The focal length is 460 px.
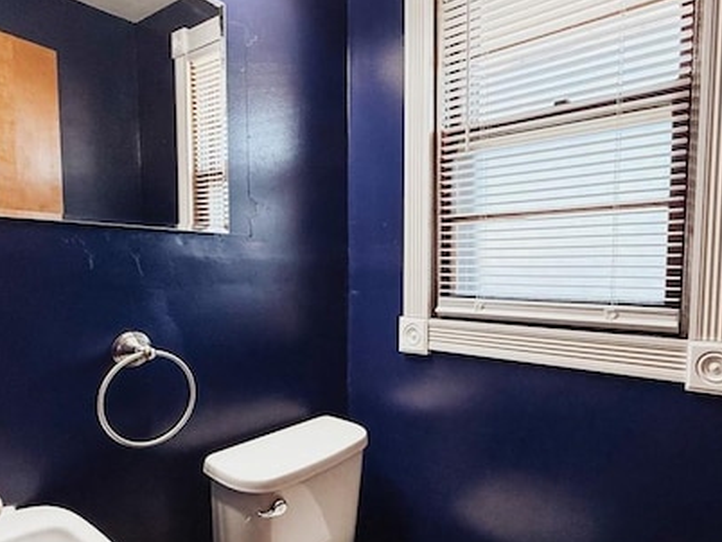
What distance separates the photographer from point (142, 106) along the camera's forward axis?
1165mm

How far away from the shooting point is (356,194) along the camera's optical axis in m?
1.53

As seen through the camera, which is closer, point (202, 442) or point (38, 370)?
point (38, 370)

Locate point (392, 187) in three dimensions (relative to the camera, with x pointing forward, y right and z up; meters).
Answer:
(1.43, 0.11, 0.25)

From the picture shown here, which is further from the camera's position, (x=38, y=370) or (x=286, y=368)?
(x=286, y=368)

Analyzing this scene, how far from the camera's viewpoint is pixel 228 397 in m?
1.27

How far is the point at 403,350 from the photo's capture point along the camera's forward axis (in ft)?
4.53

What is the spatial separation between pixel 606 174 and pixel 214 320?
102 cm

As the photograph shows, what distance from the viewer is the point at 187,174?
1.22m

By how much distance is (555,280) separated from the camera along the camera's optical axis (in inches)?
43.2

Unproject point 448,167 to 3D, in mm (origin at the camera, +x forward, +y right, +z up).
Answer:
(1314, 259, 289)

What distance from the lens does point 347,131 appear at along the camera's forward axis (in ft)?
5.11

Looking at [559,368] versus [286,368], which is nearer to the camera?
[559,368]

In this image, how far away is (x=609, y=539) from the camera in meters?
0.96

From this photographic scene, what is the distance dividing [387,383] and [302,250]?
0.48m

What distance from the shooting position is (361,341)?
1.52 m

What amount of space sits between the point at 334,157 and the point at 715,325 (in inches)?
45.3

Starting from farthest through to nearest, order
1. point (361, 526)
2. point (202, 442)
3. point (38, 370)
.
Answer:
point (361, 526)
point (202, 442)
point (38, 370)

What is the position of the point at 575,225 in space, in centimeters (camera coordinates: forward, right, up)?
(106, 53, 11)

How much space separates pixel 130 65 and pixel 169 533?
107 cm

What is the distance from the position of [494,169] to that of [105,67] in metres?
0.90

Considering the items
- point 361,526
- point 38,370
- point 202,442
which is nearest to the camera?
point 38,370

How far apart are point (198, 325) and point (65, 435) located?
34 centimetres
